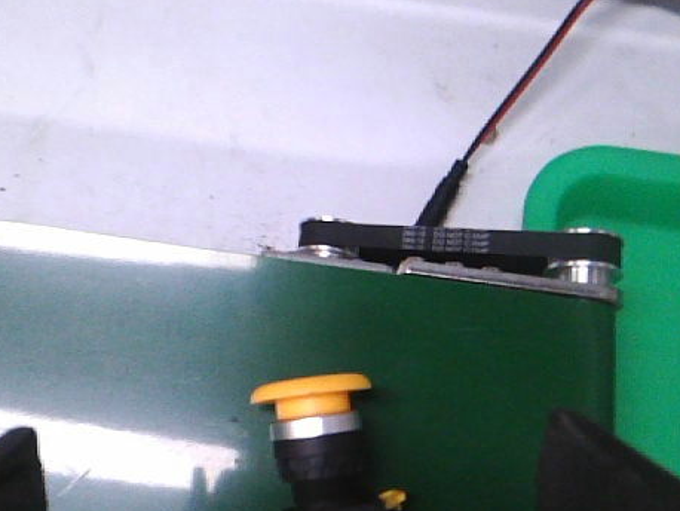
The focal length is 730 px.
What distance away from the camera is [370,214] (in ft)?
1.107

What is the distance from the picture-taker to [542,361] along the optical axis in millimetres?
256

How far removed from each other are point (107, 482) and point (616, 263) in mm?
191

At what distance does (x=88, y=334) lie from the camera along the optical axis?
0.798 feet

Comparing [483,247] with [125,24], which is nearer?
[483,247]

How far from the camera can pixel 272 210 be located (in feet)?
1.094

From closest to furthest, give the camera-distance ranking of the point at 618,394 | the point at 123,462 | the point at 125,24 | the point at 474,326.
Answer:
the point at 123,462 < the point at 474,326 < the point at 618,394 < the point at 125,24

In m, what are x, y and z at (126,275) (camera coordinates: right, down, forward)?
(-0.074, 0.007, 0.250)

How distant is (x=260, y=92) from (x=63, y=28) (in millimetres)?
101

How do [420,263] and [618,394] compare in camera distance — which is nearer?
[420,263]

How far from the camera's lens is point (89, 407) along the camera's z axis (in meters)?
0.237

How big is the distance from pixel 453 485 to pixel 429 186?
0.148 metres

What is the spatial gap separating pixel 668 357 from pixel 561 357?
0.327 feet

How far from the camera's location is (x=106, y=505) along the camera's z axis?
0.229 metres

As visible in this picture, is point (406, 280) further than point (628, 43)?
No

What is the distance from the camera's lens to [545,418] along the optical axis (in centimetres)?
25.1

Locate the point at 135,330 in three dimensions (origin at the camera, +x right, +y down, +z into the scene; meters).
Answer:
(-0.070, 0.026, 0.245)

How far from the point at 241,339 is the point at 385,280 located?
0.180ft

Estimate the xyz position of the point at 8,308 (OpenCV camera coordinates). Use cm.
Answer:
(-11.3, 1.8, 24.3)

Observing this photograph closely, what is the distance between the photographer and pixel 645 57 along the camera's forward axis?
1.228 feet

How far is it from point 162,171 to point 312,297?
12.0 cm

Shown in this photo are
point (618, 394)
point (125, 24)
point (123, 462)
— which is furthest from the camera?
point (125, 24)

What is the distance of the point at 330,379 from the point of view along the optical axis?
22.7cm
